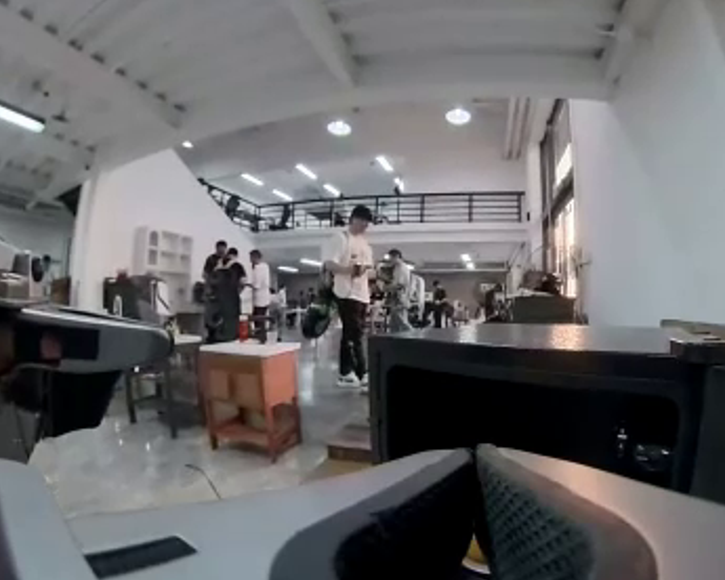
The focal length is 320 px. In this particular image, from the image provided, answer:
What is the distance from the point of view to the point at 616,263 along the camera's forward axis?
1876mm

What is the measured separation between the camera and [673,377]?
16.9cm

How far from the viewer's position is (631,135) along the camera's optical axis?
1.51 metres

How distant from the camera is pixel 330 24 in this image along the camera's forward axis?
1.86 metres

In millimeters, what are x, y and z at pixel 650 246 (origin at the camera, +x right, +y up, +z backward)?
(1658, 266, -1357)

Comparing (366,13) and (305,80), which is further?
(305,80)

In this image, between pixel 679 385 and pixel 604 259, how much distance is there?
2635 millimetres

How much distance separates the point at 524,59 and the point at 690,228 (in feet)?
5.93

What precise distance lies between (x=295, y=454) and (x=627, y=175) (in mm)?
3244

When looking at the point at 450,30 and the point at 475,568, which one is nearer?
the point at 475,568

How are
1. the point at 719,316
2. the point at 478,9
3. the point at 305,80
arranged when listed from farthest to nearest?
the point at 305,80 > the point at 478,9 > the point at 719,316

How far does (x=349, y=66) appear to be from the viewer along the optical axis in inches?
86.80

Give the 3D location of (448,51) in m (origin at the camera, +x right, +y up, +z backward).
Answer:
(0.543, 1.850, -2.064)

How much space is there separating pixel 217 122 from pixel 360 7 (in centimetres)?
174.6

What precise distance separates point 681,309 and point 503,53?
2.23 metres

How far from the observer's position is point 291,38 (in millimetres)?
2068

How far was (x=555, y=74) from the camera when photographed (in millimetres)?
1831

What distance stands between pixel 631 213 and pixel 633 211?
0.119ft

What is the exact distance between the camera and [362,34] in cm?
200.3

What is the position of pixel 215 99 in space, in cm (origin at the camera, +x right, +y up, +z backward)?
(-150.2, 176.6, -286.7)

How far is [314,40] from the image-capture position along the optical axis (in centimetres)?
184.3

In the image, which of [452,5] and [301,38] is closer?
[452,5]

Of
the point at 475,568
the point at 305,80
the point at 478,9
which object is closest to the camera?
the point at 475,568
